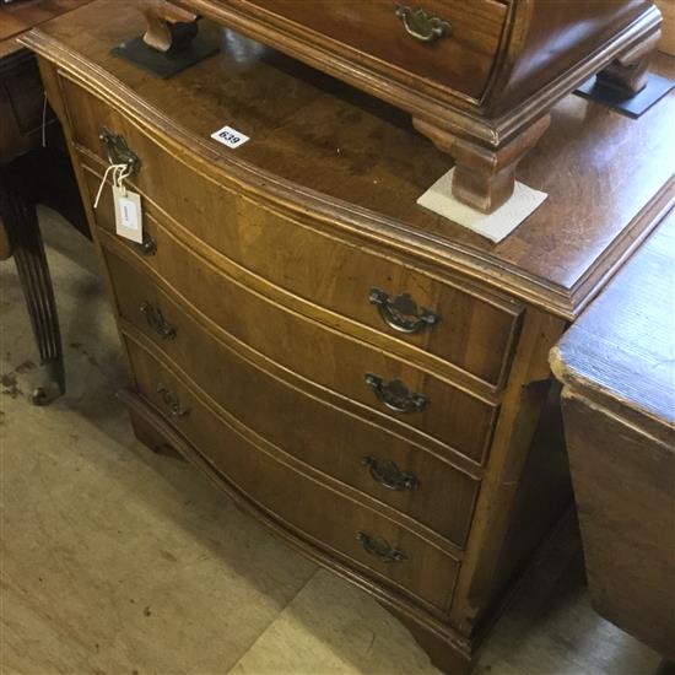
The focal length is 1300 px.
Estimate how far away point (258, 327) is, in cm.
173.0
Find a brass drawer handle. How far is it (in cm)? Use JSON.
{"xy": [403, 312], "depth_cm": 154.1}
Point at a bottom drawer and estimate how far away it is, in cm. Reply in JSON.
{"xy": [300, 492], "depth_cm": 194.8}
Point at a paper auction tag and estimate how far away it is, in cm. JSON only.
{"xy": [128, 214], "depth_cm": 179.0}
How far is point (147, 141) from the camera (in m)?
1.666
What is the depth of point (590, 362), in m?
1.316
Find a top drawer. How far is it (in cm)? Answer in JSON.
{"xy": [313, 255], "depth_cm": 157.2}
